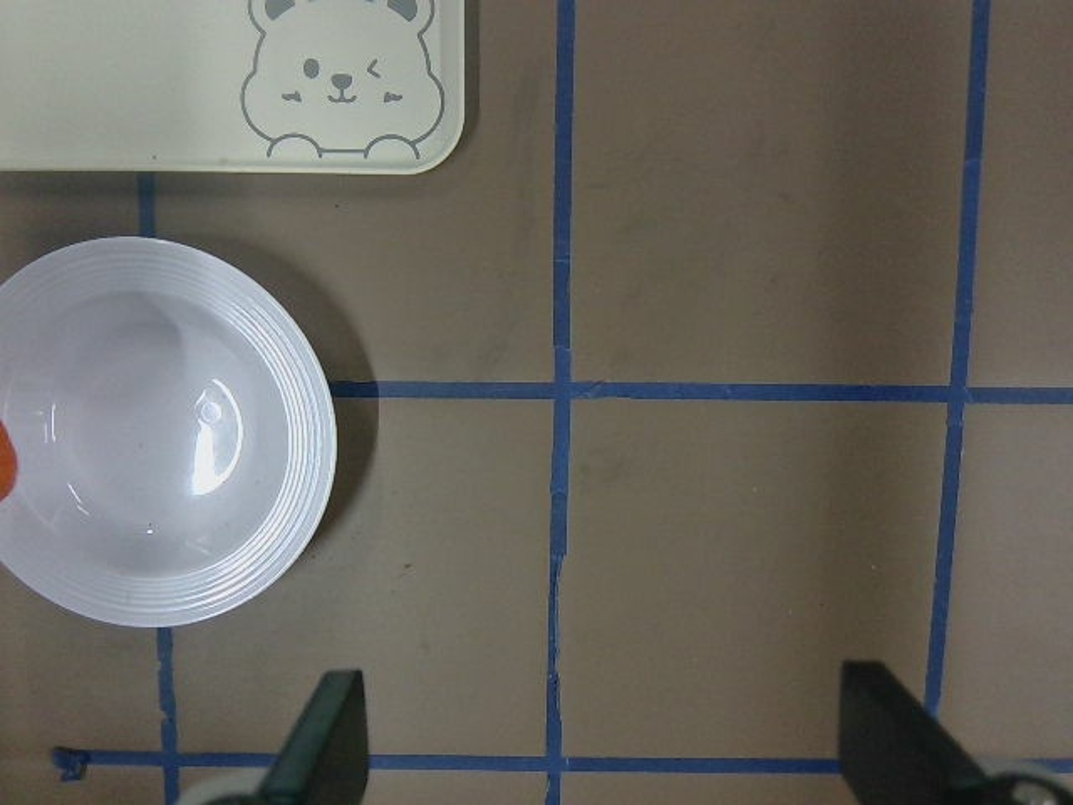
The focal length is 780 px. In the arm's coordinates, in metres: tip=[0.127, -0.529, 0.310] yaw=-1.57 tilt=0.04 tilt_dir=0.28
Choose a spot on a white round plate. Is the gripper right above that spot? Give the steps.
White round plate: at (170, 420)
Spot straight below the gripper: (567, 469)
Error right in the image ≈ -0.237 m
Error up in the image ≈ 0.033 m
Image right, in the arm's axes = (cos(yaw), sin(yaw)) = (cos(-1.57), sin(-1.57)) = (0.001, -1.000)
Image up, in the arm's axes = (-sin(yaw), cos(yaw)) = (1.000, 0.001)
Move = error right · image right + error up · image up = -0.237 · (0.001, -1.000) + 0.033 · (1.000, 0.001) = (0.033, 0.237) m
Goal = tip + move = (0.127, -0.529) + (0.033, 0.237) = (0.160, -0.292) m
Length of the move = √(0.033² + 0.237²) = 0.239 m
Lined up (within 0.02 m)? 0.239 ≥ 0.02, so no
